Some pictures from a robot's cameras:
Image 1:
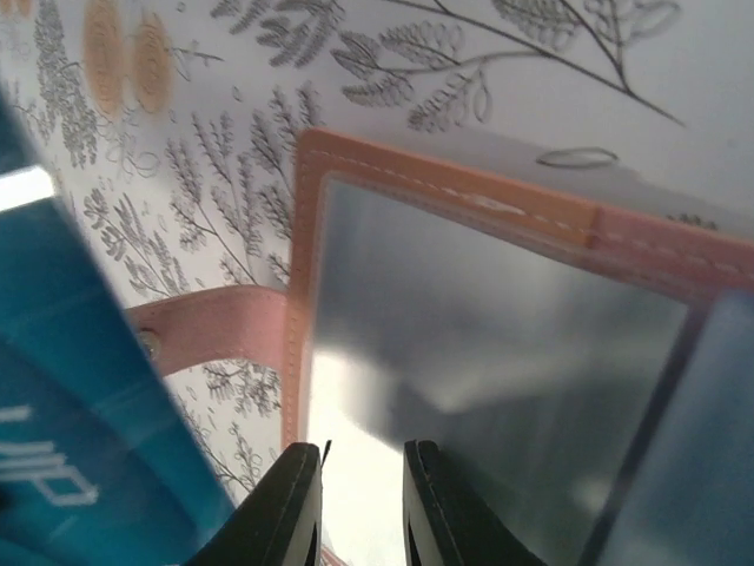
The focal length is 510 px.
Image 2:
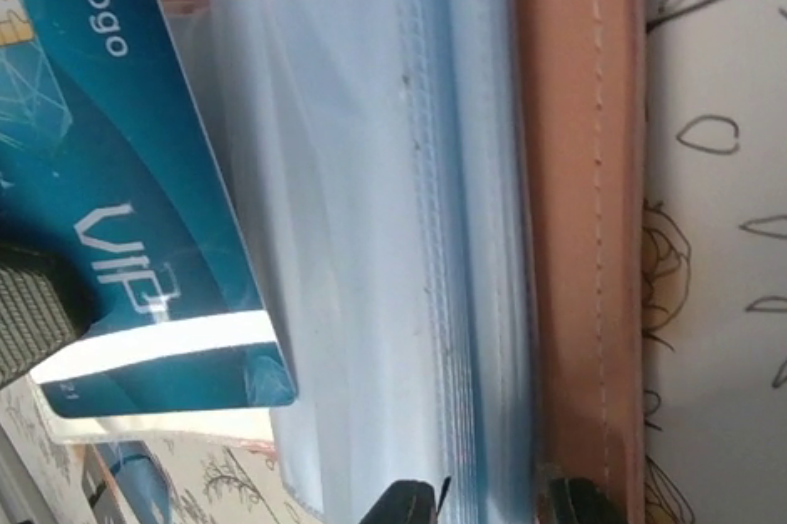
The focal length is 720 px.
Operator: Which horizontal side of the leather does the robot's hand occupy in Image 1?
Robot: right
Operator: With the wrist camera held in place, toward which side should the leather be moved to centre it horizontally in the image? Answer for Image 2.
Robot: left
